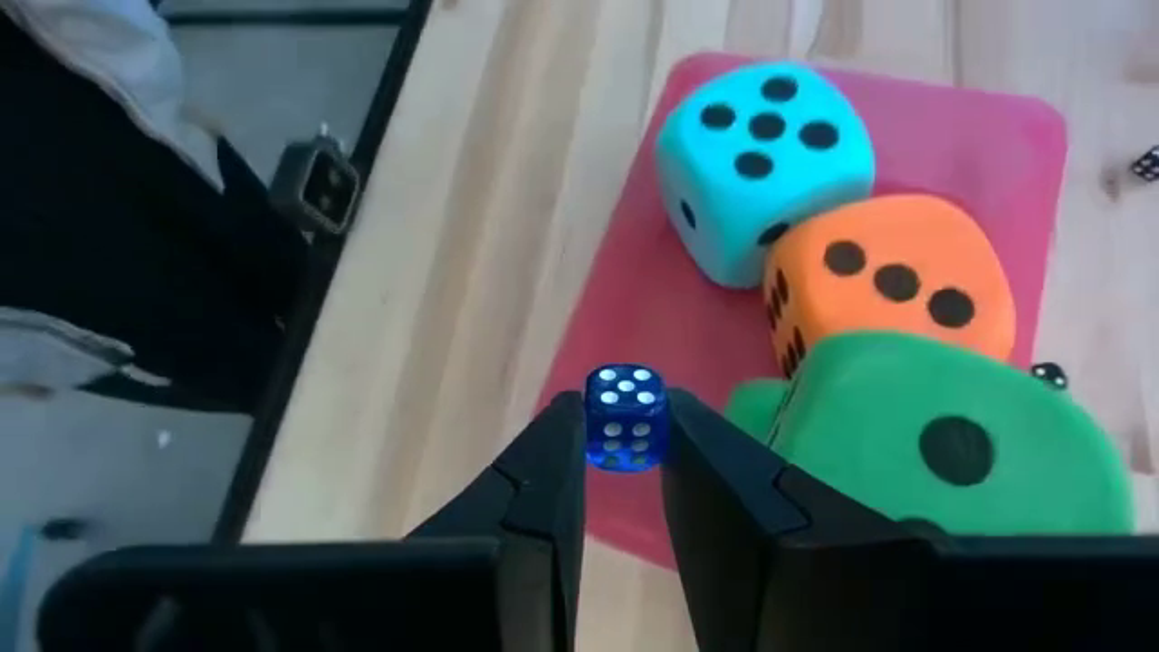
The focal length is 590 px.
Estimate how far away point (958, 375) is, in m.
0.146
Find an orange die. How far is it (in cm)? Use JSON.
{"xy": [888, 265], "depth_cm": 23.9}
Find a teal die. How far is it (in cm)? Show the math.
Position in the image: (763, 142)
Edge pixels: (675, 229), (841, 94)
Size in the image = √((841 − 675)² + (229 − 94)²) = 214 px
Physical size ≈ 10.1 cm
Depth = focal length × physical size / size in the image = 590 × 10.1 / 214 = 27.8 cm
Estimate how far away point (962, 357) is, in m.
0.148
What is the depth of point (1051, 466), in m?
0.135
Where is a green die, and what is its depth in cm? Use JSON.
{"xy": [951, 441], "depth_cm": 14.1}
